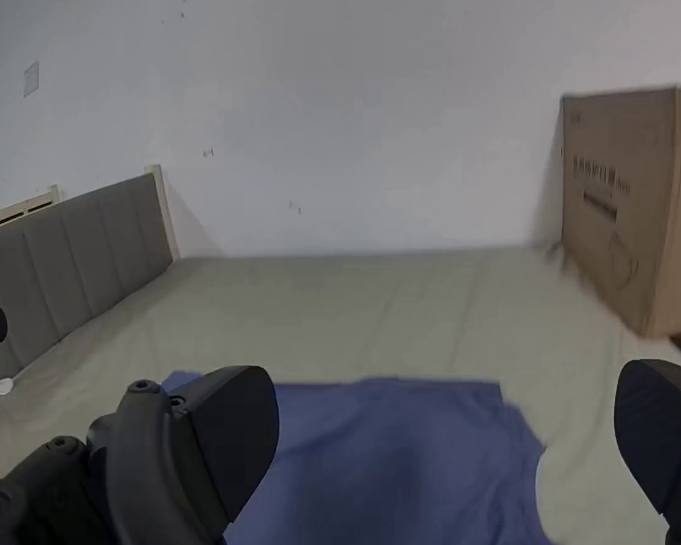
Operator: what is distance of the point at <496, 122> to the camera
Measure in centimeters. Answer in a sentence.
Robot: From where the picture was taken, the point at <496, 122> is about 94.4 centimeters away.
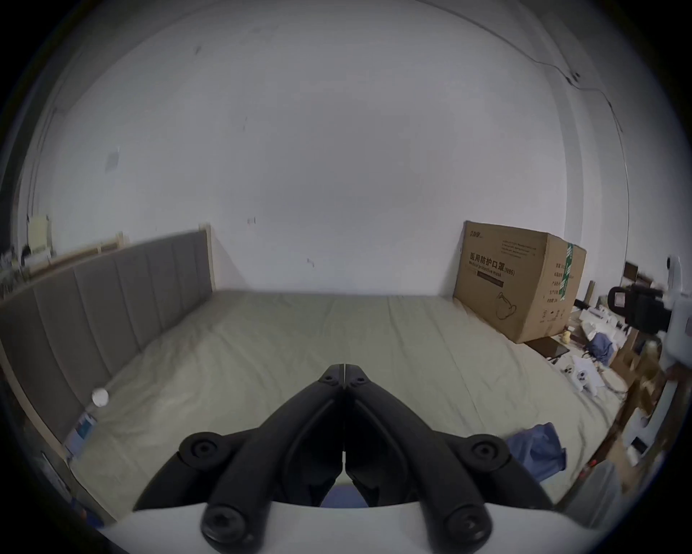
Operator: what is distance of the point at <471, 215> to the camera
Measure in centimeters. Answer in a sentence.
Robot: From where the picture was taken, the point at <471, 215> is about 110.9 centimeters away.
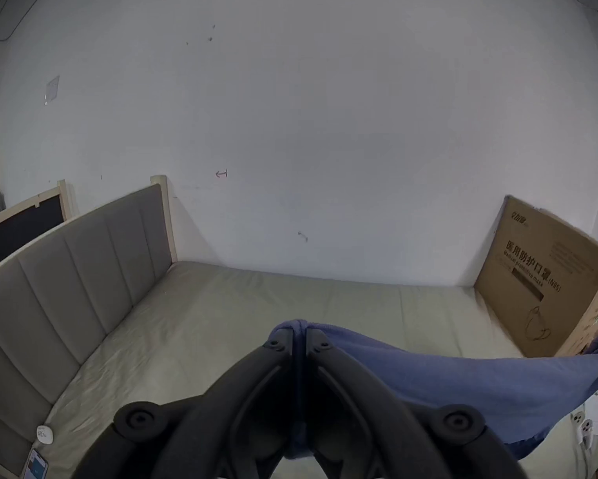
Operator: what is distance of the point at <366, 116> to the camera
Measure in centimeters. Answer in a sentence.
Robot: From where the picture was taken, the point at <366, 116> is about 67.7 centimeters away.
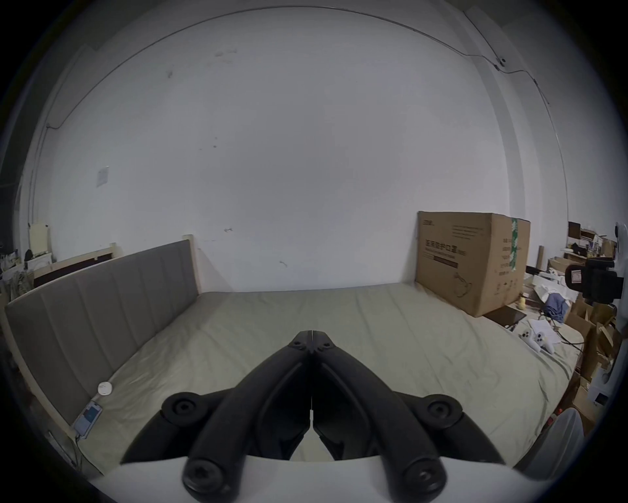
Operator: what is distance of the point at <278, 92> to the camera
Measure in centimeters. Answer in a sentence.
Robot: From where the picture was taken, the point at <278, 92> is about 92.1 centimeters away.
